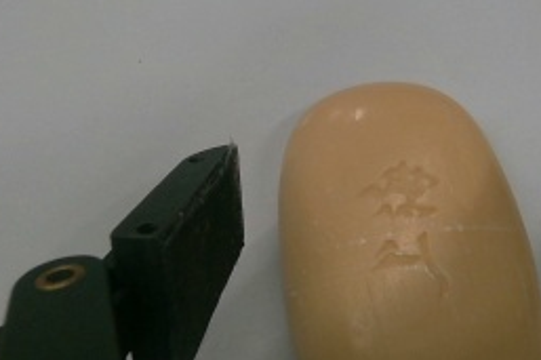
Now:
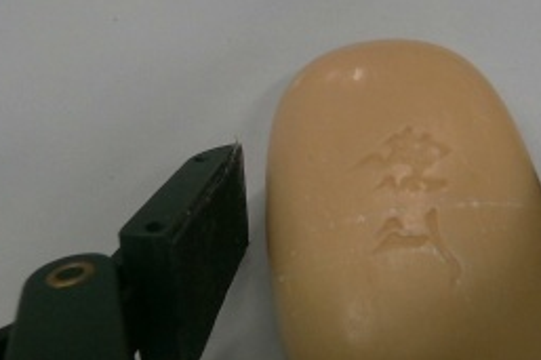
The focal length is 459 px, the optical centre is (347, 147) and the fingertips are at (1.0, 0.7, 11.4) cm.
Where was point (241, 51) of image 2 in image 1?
[251, 89]
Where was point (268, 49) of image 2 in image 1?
[276, 87]
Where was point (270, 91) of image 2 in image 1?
[279, 127]
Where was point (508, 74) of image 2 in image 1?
[491, 111]
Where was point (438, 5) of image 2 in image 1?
[431, 48]
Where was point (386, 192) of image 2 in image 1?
[384, 217]
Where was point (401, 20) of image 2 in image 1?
[396, 61]
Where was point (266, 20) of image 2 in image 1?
[273, 60]
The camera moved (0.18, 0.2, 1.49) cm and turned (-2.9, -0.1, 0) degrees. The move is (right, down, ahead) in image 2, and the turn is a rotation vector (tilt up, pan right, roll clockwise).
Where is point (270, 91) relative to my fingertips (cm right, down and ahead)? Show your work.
In image 1: (279, 127)
Lens distortion: small
With the camera's turn undone = (279, 127) rotated by (2.9, 0.1, 0) degrees = (280, 104)
Disparity in y = 104 - 91 = 13 px
Pixels from centre = 104 - 147 = -43 px
Depth = (focal length * move down - pixels from centre * move ahead) / disparity = (459 * 0.2 - (-43) * 1.49) / 13 = (91.8 - (-64.07)) / 13 = 155.87 / 13 = 12.0 cm
Right of the camera = (x - centre x) * depth / focal length = (270 - 347) * 12.0 / 459 = -2.0 cm
Down from the camera = (y - centre y) * depth / focal length = (91 - 147) * 12.0 / 459 = -1.5 cm
Offset = (right, down, depth) - fingertips = (-2.0, -1.5, 12.0) - (1.0, 0.7, 11.4) = (-3.0, -2.2, 0.6) cm
Between the fingers? no
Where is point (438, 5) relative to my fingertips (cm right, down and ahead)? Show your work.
In image 1: (431, 48)
Lens distortion: small, but there's too little parallax to triangulate reliably
Depth: about 14.1 cm
Right of the camera = (x - centre x) * depth / focal length = (438 - 347) * 14.1 / 459 = 2.8 cm
Down from the camera = (y - centre y) * depth / focal length = (5 - 147) * 14.1 / 459 = -4.4 cm
Offset = (right, down, depth) - fingertips = (2.8, -4.4, 14.1) - (1.0, 0.7, 11.4) = (1.8, -5.1, 2.7) cm
Between the fingers? no
